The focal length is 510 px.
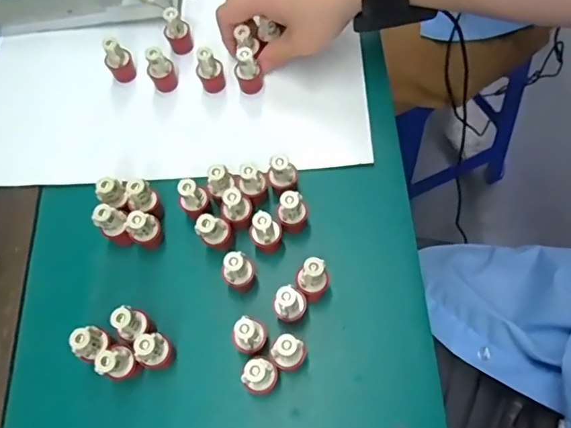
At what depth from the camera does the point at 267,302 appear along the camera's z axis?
0.384m

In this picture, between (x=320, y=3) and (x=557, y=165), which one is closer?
(x=320, y=3)

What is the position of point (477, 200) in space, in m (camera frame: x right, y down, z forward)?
(0.453, -0.032, 1.201)

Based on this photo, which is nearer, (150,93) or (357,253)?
(357,253)

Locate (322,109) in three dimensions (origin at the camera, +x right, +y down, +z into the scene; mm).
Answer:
(33, -94, 457)

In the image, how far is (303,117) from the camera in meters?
0.457

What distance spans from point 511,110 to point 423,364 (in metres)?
0.829

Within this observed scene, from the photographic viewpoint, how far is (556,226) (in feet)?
3.921

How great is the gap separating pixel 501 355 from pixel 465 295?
0.191ft

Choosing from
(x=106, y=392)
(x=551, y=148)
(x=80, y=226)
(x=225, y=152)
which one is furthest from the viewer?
(x=551, y=148)

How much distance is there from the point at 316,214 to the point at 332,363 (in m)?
0.115

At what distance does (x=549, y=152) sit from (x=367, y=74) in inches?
33.89

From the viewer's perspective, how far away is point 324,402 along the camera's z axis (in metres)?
0.350

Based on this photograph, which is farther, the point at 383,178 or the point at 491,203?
the point at 491,203

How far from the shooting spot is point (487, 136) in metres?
1.183

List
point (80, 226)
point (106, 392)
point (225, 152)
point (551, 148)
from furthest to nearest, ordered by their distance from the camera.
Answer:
point (551, 148)
point (225, 152)
point (80, 226)
point (106, 392)

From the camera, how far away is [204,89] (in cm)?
46.3

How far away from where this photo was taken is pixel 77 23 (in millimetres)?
484

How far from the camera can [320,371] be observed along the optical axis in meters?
0.358

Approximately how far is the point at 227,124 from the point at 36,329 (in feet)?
0.730

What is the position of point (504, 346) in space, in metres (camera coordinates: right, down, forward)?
(0.184, 0.111, 0.428)

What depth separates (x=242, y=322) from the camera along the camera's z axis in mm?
336

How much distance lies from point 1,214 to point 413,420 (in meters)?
0.359
